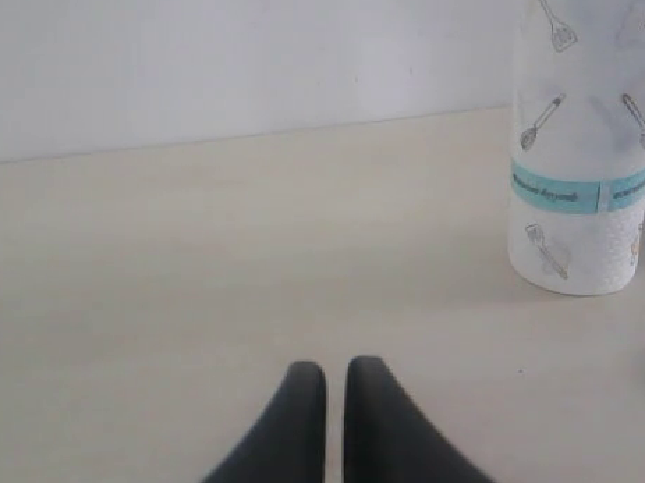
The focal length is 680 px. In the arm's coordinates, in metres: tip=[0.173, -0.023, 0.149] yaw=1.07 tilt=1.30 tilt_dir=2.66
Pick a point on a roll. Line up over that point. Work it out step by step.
Roll: at (588, 135)
Going straight down, the gripper lands: below the image
Error right in the image: about 0.128 m
Error up in the image: about 0.257 m
Image right, in the arm's axes = (cos(yaw), sin(yaw)) = (cos(1.07), sin(1.07)) = (0.480, 0.877)
Image up, in the arm's axes = (-sin(yaw), cos(yaw)) = (-0.877, 0.480)
Move = error right * image right + error up * image up = 0.128 * (0.480, 0.877) + 0.257 * (-0.877, 0.480) = (-0.164, 0.236) m
Goal = tip + move = (0.173, -0.023) + (-0.164, 0.236) = (0.009, 0.213) m
Length of the move = sqrt((-0.164)^2 + 0.236^2) = 0.287 m
Already lined up (within 0.02 m)? 0.287 >= 0.02, so no
